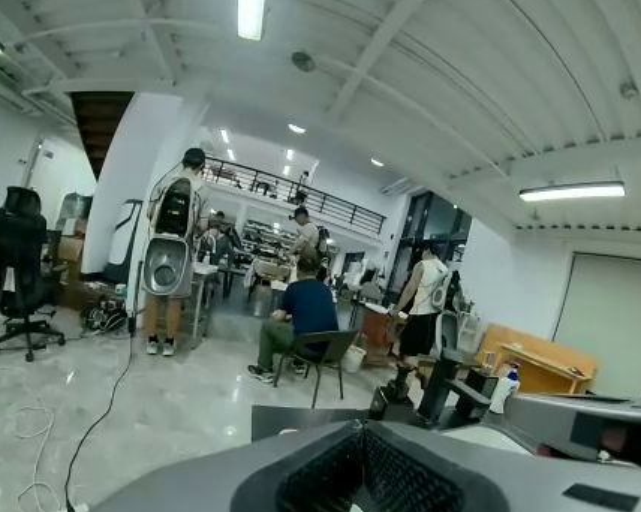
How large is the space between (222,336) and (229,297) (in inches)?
37.73

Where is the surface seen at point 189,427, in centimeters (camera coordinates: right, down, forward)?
(-80.1, 91.3, 99.6)

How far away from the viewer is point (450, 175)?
2.965 meters

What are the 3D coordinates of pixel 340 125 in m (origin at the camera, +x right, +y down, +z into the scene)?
(0.192, -1.547, 2.603)

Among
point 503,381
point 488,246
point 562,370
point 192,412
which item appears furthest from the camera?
point 488,246

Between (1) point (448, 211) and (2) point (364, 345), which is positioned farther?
(1) point (448, 211)

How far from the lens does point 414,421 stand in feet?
1.265

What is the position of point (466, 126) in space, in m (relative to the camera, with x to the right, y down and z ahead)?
(1.399, -1.412, 1.973)

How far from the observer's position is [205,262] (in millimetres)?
2408

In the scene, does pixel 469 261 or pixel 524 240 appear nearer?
pixel 524 240

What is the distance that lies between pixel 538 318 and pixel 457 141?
299.6cm

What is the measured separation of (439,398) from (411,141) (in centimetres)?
296.0

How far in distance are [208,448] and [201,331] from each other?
164.4cm

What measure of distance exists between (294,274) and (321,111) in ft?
6.243

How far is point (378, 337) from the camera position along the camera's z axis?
2530mm

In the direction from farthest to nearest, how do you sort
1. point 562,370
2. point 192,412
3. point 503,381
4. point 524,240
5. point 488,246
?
point 488,246 → point 524,240 → point 562,370 → point 192,412 → point 503,381

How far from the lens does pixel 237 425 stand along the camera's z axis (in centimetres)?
111.8

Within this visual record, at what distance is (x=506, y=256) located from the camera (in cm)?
345.5

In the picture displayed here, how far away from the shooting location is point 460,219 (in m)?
4.987

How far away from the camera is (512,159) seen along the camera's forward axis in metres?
2.004

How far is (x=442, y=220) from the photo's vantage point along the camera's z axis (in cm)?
528.0

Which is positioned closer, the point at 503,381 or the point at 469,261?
the point at 503,381

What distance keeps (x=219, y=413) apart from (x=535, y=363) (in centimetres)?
362.9
